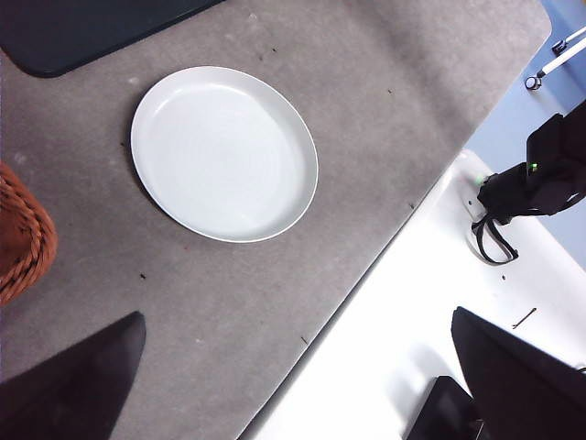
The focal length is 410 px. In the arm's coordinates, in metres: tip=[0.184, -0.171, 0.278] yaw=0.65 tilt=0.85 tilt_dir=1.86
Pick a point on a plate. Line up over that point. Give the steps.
Plate: pixel (224, 155)
Going straight down, the gripper lands at: (183, 377)
Gap right in the picture ~ 0.015 m
Gap up in the picture ~ 0.208 m
Picture right, in the arm's axes = (cos(yaw), sin(yaw)) = (cos(0.65), sin(0.65)) = (0.796, 0.605)
Picture up, in the arm's axes = (-sin(yaw), cos(yaw)) = (-0.605, 0.796)
Move = gap right * picture right + gap up * picture up = 0.015 * (0.796, 0.605) + 0.208 * (-0.605, 0.796) = (-0.114, 0.175) m
New position = tip + move = (0.184, -0.171) + (-0.114, 0.175) = (0.070, 0.004) m
Length of the move = sqrt((-0.114)**2 + 0.175**2) = 0.209 m
Lined up to begin with (within 0.02 m)? 0.209 >= 0.02, so no
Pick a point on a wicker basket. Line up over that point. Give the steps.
Wicker basket: pixel (27, 228)
Going straight down, the gripper lands at: (183, 377)
Gap right in the picture ~ -0.119 m
Gap up in the picture ~ 0.084 m
Picture right, in the arm's axes = (cos(yaw), sin(yaw)) = (cos(0.65), sin(0.65)) = (0.796, 0.605)
Picture up, in the arm's axes = (-sin(yaw), cos(yaw)) = (-0.605, 0.796)
Move = gap right * picture right + gap up * picture up = -0.119 * (0.796, 0.605) + 0.084 * (-0.605, 0.796) = (-0.146, -0.005) m
New position = tip + move = (0.184, -0.171) + (-0.146, -0.005) = (0.038, -0.176) m
Length of the move = sqrt((-0.146)**2 + (-0.005)**2) = 0.146 m
Lined up to begin with (within 0.02 m)? 0.146 >= 0.02, so no
